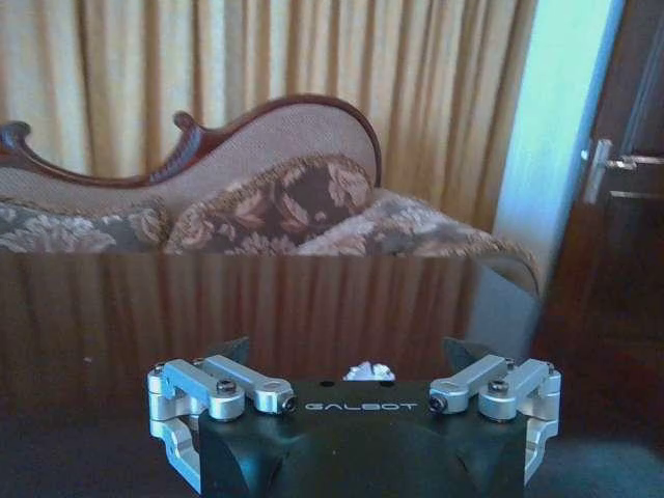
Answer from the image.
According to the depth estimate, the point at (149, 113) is 1.94m from the camera.
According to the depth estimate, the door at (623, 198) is 1.55m from the camera.
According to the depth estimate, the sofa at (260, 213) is 1.39m from the camera.
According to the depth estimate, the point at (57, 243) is 1.27m from the camera.
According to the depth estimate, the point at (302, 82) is 2.09m from the camera.
